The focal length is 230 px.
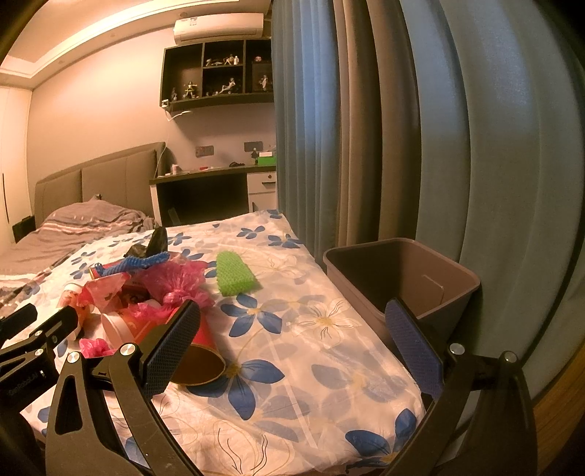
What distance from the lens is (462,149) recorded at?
0.294 meters

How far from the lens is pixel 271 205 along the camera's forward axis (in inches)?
63.98

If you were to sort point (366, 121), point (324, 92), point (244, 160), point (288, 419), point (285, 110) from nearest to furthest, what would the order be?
1. point (288, 419)
2. point (366, 121)
3. point (324, 92)
4. point (285, 110)
5. point (244, 160)

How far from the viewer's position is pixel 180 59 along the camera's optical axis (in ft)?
4.564

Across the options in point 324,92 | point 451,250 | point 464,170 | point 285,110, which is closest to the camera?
point 464,170

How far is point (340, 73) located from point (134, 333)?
747 mm

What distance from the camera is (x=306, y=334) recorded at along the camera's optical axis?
280 mm

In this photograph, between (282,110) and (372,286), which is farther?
(282,110)

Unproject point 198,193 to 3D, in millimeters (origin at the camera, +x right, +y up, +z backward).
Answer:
(-749, 366, -1706)

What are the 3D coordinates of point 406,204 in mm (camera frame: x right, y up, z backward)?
(265, 79, -469)

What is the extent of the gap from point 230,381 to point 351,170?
47.2 centimetres

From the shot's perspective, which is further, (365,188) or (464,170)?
(365,188)

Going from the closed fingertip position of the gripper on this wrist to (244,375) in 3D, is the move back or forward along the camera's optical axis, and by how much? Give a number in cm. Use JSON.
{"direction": "forward", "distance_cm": 8.7}

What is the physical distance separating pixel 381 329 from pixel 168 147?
2.212 meters

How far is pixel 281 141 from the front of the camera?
1.320 meters

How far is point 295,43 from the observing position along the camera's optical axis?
0.816 metres

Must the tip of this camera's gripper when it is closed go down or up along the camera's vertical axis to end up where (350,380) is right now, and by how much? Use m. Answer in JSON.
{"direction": "down", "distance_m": 0.115}

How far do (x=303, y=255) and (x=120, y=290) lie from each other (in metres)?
0.382

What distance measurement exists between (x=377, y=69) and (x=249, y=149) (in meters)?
1.781

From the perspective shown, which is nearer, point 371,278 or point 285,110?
point 371,278

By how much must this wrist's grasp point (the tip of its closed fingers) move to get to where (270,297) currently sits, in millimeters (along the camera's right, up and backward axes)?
(-35, -59, -237)

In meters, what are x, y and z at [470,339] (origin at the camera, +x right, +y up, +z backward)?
(0.327, -0.184, -0.286)

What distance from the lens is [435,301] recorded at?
39.5 centimetres

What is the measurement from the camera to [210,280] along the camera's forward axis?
0.417m

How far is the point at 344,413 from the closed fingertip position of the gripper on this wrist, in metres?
0.145

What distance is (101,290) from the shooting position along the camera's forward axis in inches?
7.80

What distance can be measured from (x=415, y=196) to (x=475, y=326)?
310 mm
